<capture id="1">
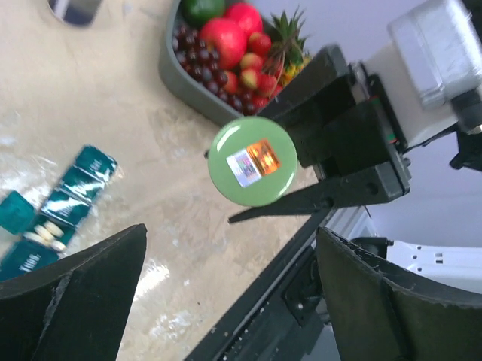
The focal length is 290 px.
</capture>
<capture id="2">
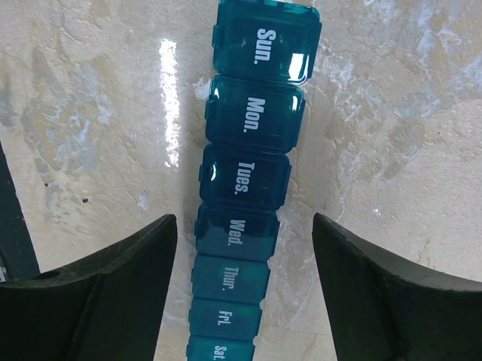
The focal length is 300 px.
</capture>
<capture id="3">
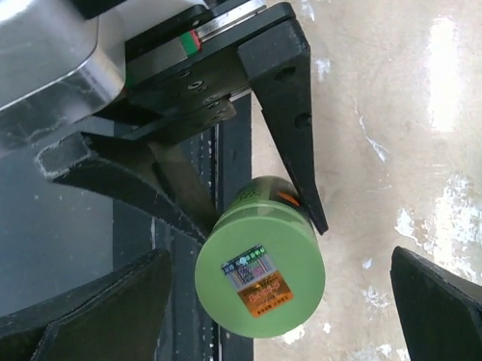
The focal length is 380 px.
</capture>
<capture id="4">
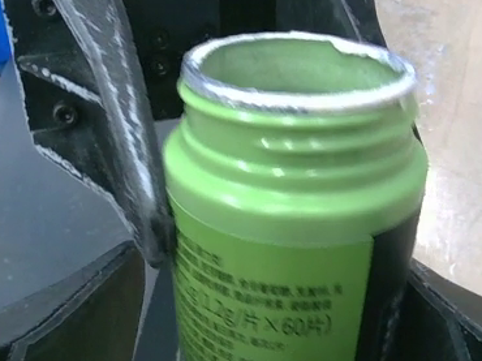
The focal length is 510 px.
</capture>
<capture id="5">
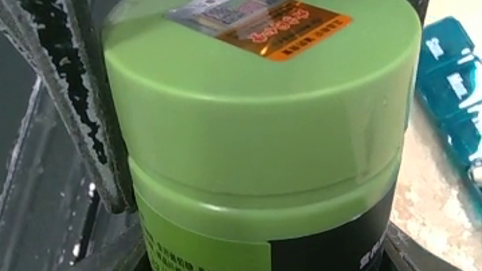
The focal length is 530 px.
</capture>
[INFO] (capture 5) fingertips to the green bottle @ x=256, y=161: 8.1 centimetres.
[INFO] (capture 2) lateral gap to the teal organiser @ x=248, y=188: 0.2 centimetres to the right.
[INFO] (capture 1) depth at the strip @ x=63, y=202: 28.9 centimetres.
